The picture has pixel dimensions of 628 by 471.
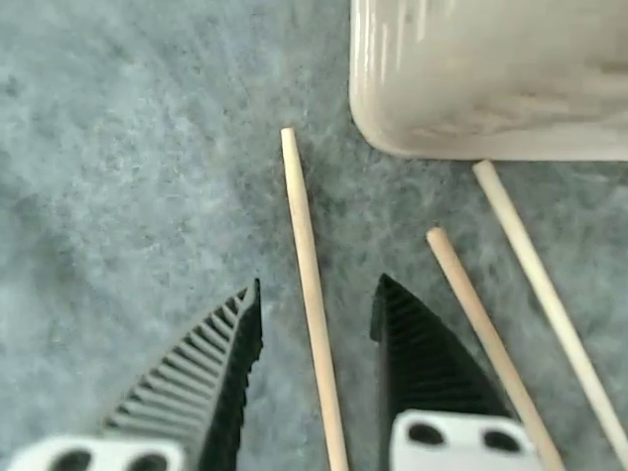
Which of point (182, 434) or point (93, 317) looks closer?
point (182, 434)

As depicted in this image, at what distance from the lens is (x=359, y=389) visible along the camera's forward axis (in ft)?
0.478

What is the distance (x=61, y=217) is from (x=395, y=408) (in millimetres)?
114

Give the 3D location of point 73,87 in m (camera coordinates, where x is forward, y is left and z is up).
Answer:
(0.136, 0.073, 0.045)

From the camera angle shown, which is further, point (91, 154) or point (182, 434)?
point (91, 154)

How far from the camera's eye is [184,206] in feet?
0.458

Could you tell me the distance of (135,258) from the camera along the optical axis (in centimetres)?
14.0

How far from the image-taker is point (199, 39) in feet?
0.450

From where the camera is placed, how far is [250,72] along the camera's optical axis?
0.138 meters

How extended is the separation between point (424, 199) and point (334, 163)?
0.101 ft

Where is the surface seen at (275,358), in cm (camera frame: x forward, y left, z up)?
(14.4, 1.2, -4.0)

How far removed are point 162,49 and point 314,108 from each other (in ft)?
0.163

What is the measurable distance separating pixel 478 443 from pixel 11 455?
148 mm

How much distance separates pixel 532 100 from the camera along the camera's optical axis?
0.136 metres

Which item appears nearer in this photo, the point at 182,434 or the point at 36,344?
the point at 182,434

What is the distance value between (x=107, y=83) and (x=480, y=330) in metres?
0.138

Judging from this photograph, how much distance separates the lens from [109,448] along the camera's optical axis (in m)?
0.072

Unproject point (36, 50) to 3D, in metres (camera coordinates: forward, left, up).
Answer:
(0.135, 0.084, 0.056)

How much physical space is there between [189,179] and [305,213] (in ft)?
0.122

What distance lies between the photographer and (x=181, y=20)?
13.7 cm

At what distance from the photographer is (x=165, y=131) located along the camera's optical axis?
0.453 feet
